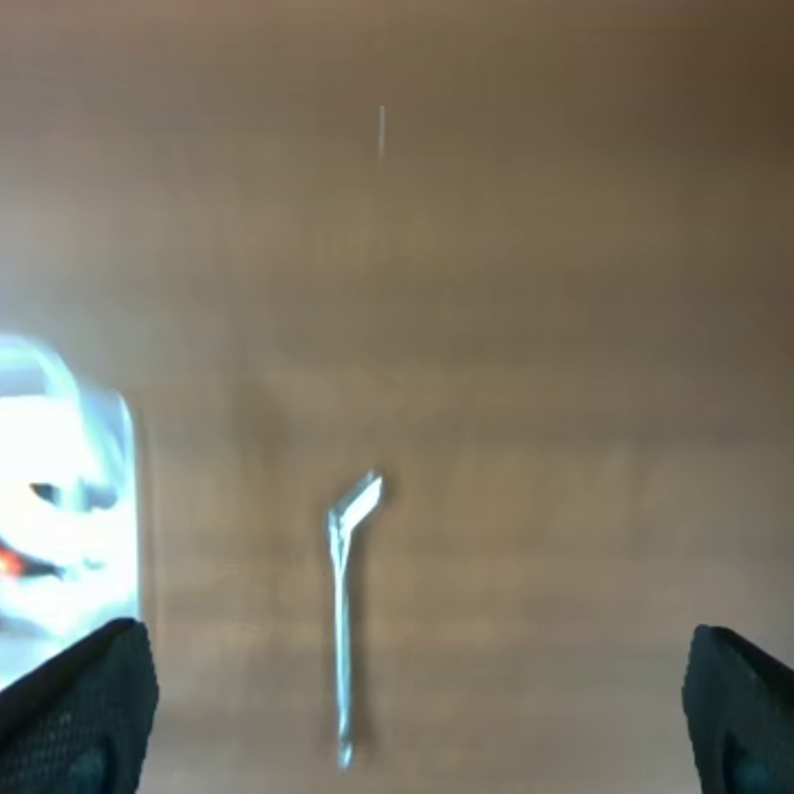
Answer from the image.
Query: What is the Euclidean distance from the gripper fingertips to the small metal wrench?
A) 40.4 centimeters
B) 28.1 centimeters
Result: B) 28.1 centimeters
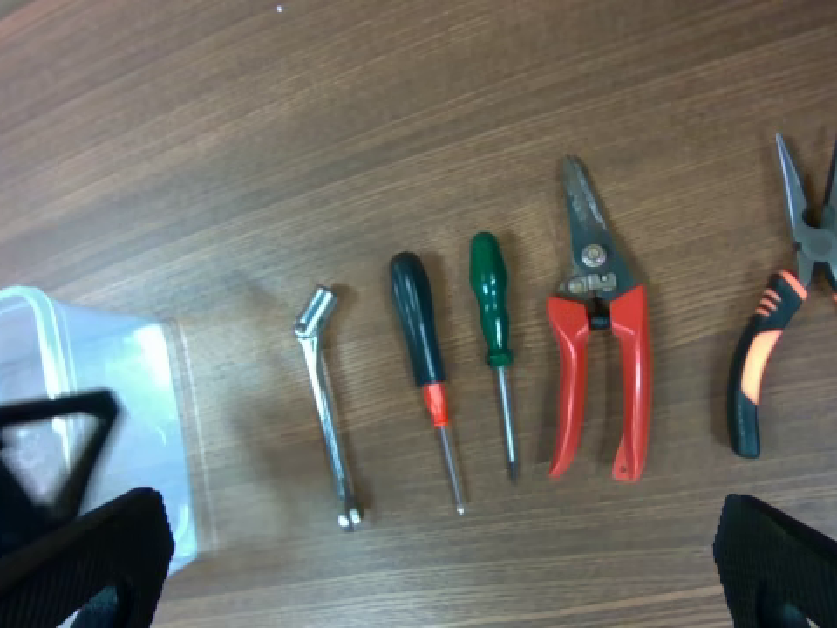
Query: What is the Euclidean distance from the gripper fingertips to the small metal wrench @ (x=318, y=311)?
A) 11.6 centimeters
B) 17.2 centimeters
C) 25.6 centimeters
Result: C) 25.6 centimeters
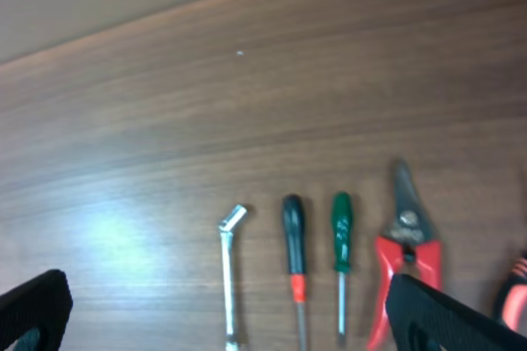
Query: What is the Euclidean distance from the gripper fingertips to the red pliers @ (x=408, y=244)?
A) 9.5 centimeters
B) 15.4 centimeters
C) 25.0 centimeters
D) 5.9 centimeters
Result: C) 25.0 centimeters
